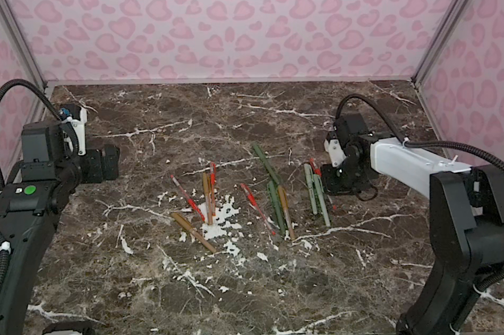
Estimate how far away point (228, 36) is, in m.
1.15
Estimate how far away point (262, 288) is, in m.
0.84
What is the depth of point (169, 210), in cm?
95.7
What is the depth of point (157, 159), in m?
1.05
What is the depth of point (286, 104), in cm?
117.8
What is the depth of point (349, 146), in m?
0.75
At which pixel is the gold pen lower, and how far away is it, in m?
(184, 222), 0.932 m
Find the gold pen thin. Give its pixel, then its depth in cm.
(282, 190), 98.6 cm
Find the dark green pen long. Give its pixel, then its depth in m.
(254, 144), 1.070 m
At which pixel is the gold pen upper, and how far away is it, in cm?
(206, 179), 100.4 cm
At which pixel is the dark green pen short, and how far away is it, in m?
(273, 192), 0.974 m
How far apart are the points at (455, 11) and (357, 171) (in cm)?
58.1
